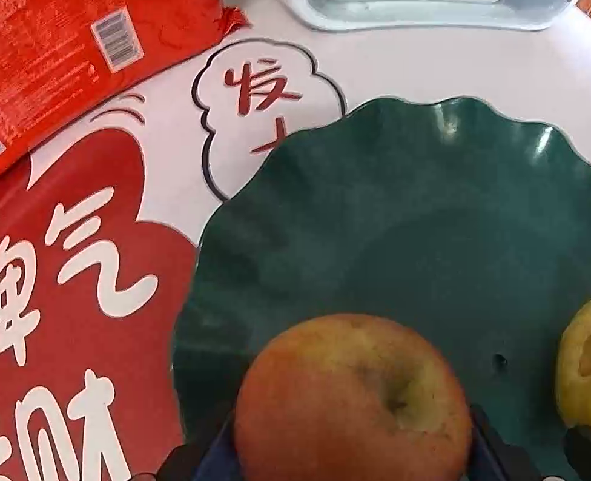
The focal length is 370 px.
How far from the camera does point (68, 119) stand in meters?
0.206

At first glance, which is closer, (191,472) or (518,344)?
(191,472)

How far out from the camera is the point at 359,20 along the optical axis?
226 mm

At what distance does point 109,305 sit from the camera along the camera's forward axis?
15.7 centimetres

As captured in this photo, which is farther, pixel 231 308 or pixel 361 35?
pixel 361 35

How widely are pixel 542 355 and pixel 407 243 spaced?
7.6 centimetres

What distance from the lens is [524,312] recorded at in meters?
0.133

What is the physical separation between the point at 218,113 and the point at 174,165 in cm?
4.0

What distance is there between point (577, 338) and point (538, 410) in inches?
1.39

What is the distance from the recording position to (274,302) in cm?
13.5

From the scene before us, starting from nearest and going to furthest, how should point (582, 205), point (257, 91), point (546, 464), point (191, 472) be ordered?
point (191, 472) < point (546, 464) < point (582, 205) < point (257, 91)

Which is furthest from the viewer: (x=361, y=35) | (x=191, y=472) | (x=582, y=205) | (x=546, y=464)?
(x=361, y=35)

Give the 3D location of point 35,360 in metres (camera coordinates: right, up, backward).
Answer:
(-0.134, -0.051, -0.148)

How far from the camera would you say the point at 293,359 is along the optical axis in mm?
76

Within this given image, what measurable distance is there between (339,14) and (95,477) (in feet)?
0.969

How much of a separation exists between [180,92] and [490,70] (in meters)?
0.203

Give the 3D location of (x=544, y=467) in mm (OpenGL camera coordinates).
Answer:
(100, -88, -104)

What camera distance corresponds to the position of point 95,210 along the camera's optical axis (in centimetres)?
18.0

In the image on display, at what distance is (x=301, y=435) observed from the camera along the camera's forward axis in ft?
0.218

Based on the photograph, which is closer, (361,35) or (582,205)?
(582,205)

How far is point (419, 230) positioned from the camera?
15.2 cm

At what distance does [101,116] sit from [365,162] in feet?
0.576

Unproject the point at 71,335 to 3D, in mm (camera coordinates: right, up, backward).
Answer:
(-109, -39, -152)
